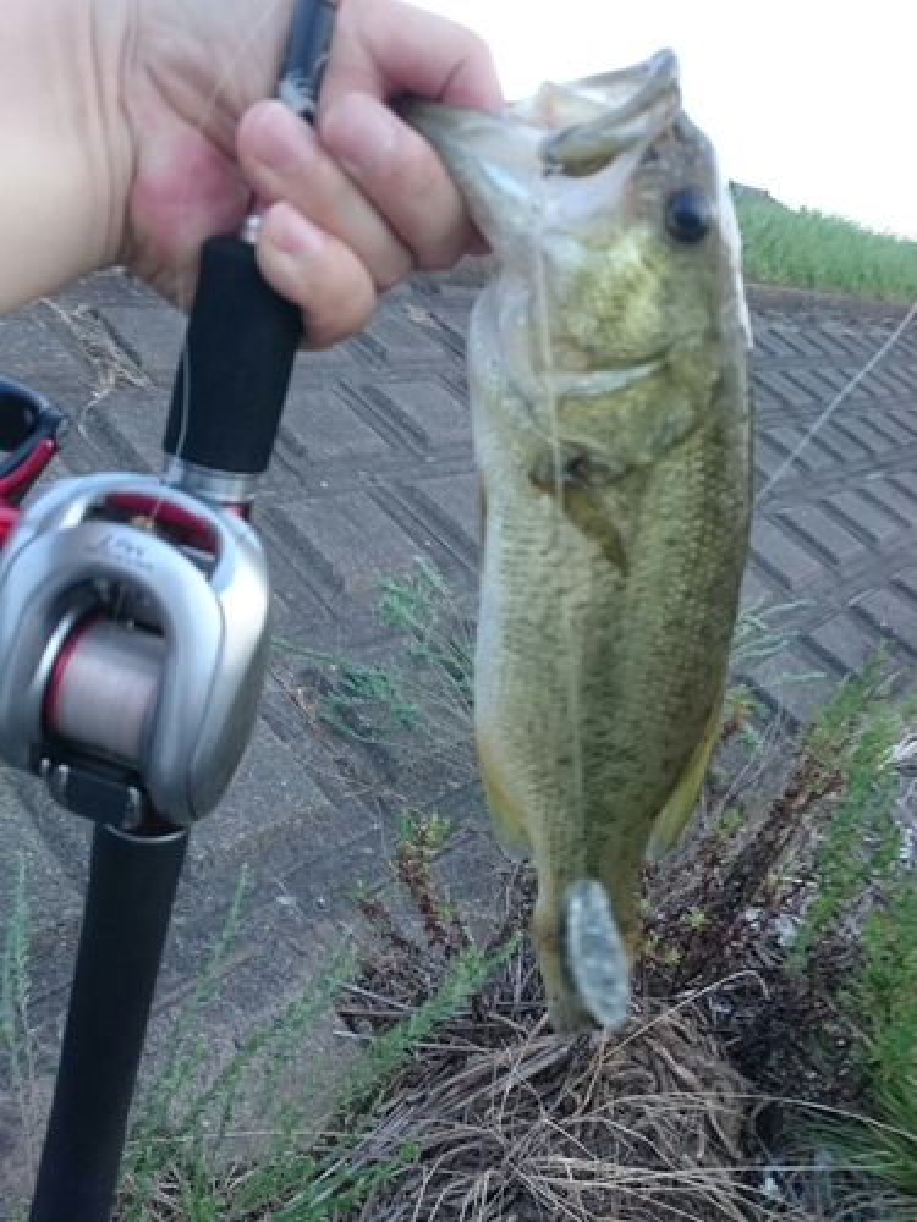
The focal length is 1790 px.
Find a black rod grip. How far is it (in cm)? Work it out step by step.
Pixel: (233, 365)
Endpoints: (221, 470), (245, 243)
Size in pixels = sqrt((245 - 221)^2 + (470 - 243)^2) = 228 px
Real size: about 5.5 cm
Depth = focal length * real size / size in pixels = 1790 * 5.5 / 228 = 43.2 cm
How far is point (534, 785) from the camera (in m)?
0.499
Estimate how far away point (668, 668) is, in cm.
47.7
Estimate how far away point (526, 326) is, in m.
0.465
